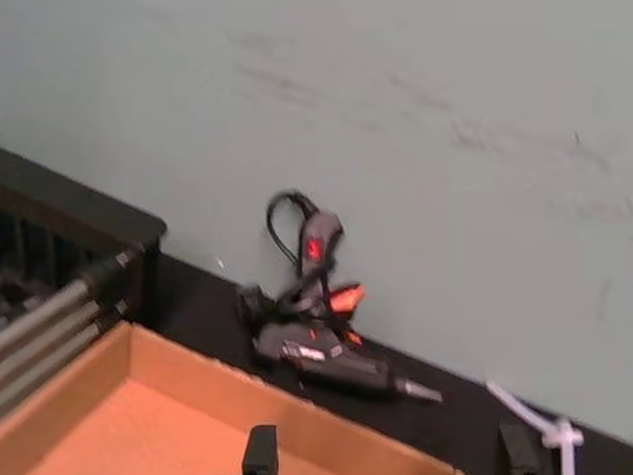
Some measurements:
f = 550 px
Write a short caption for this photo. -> A dark glue gun with its cord bundled up lies on a black surface behind an open brown box.
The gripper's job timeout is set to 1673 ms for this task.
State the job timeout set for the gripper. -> The gripper's job timeout is 1673 ms.
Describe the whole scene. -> A dark grey and black tool with a pointed metal tip and a coiled cord rests on a black surface against a pale, scuffed wall. An open brown box is in front of it, with light-coloured rods and a dark structure to the left. A white plastic-looking piece sits at the lower right, and dark gripper tips show at the bottom edge.
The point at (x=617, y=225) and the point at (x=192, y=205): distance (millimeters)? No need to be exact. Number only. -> 288
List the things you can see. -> glue gun with cord, brown box, grey rods, dark structure, white piece, black surface, pale wall, gripper tips
